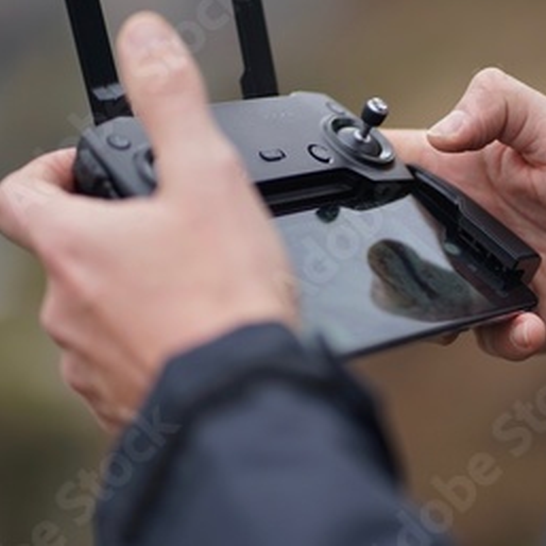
Tell me how far into the scene the black antenna at pixel x=92, y=39 sits, measured from the camera. Report lengths in cm. Answer: About 63.9 cm.
Estimate the camera's range to the drone controller. Report lengths in cm. Answer: About 64.1 cm.
Work out which of the dark glossy screen at pixel x=387, y=277 and the spot at x=241, y=434 is closer to the camera. Answer: The spot at x=241, y=434.
Need depth of the spot at x=285, y=188 from the camera. Report lengths in cm. Answer: About 63.1 cm.
